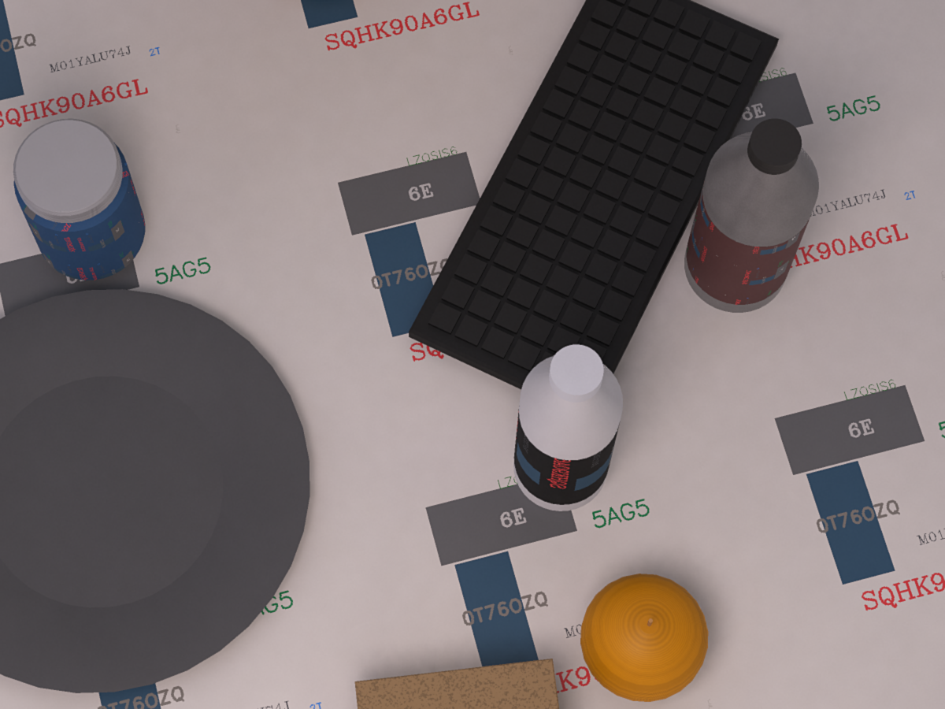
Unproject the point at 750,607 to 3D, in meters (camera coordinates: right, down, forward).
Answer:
(0.174, 0.158, 1.395)

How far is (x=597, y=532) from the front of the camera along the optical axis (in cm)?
141.0

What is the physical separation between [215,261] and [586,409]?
32.1 cm

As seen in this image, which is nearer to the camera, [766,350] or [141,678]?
[141,678]

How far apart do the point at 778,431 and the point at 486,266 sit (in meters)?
0.22

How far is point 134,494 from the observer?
55.54 inches

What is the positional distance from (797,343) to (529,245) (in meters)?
0.19

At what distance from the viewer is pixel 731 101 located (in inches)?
58.92

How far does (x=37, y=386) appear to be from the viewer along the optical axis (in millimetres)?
1432

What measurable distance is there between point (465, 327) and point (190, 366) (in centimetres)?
17.8

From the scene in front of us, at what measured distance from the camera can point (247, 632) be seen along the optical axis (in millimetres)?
1386

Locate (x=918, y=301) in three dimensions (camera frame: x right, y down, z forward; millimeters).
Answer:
(293, -35, 1465)

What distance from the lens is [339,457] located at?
1.43m

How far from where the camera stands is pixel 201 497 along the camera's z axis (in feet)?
4.63

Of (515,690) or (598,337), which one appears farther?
(598,337)

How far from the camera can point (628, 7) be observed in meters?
1.52

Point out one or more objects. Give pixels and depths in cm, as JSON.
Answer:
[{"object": "keyboard", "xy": [594, 187], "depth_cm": 147.4}, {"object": "plate", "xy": [138, 489], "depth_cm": 141.2}]
